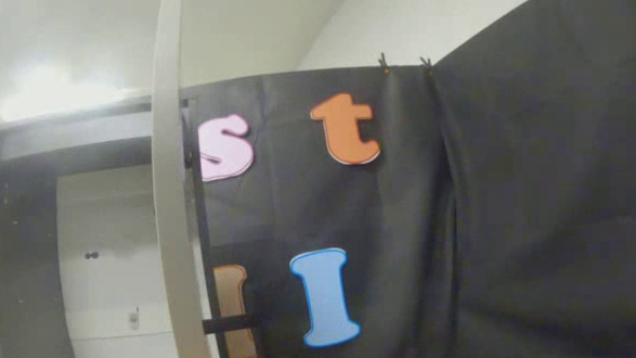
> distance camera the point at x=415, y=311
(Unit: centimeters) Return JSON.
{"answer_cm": 91.8}
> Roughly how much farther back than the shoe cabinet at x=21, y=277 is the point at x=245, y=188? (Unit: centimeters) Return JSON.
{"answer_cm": 54.4}
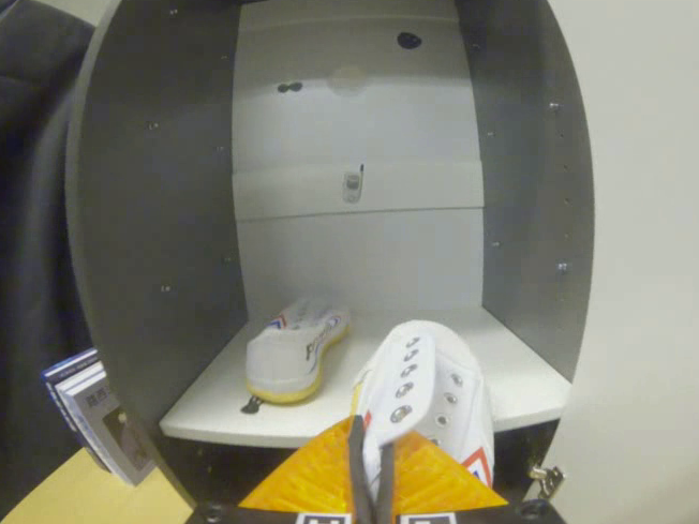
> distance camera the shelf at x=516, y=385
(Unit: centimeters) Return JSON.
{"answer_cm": 24.5}
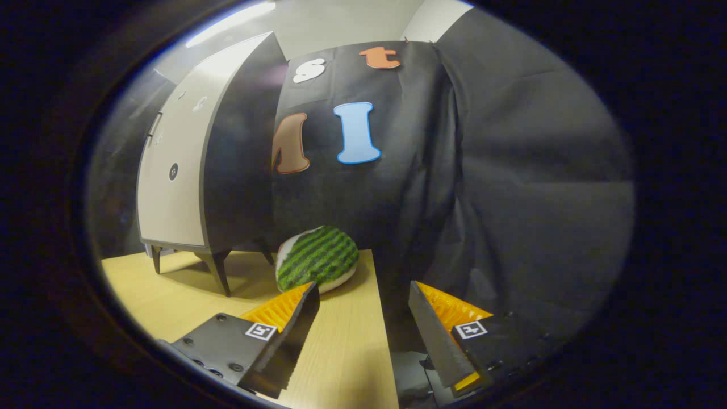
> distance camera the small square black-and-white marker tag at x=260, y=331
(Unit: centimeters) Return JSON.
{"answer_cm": 6.1}
